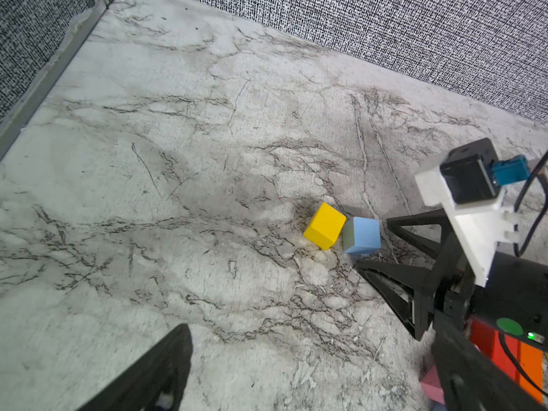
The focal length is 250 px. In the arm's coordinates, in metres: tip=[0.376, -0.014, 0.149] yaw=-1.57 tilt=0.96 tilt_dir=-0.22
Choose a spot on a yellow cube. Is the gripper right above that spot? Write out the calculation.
Yellow cube: at (326, 224)
Where the gripper would land: (262, 329)
Gap right in the image: about 0.051 m
Gap up in the image: about 0.085 m
Image right, in the arm's axes = (cos(yaw), sin(yaw)) = (cos(-1.57), sin(-1.57)) = (0.001, -1.000)
Image up, in the arm's axes = (-sin(yaw), cos(yaw)) = (1.000, 0.001)
Move = gap right * image right + gap up * image up = 0.051 * (0.001, -1.000) + 0.085 * (1.000, 0.001) = (0.085, -0.051) m
Target = tip + move = (0.376, -0.014) + (0.085, -0.051) = (0.461, -0.065) m
Length of the move = sqrt(0.085^2 + (-0.051)^2) = 0.099 m
Lined up (within 0.02 m)? 0.099 >= 0.02, so no
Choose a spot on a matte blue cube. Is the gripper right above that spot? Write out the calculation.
Matte blue cube: at (360, 232)
Where the gripper would land: (262, 329)
Gap right in the image: about 0.086 m
Gap up in the image: about 0.080 m
Image right, in the arm's axes = (cos(yaw), sin(yaw)) = (cos(-1.57), sin(-1.57)) = (0.001, -1.000)
Image up, in the arm's axes = (-sin(yaw), cos(yaw)) = (1.000, 0.001)
Move = gap right * image right + gap up * image up = 0.086 * (0.001, -1.000) + 0.080 * (1.000, 0.001) = (0.080, -0.086) m
Target = tip + move = (0.376, -0.014) + (0.080, -0.086) = (0.456, -0.100) m
Length of the move = sqrt(0.080^2 + (-0.086)^2) = 0.117 m
Lined up (within 0.02 m)? 0.117 >= 0.02, so no
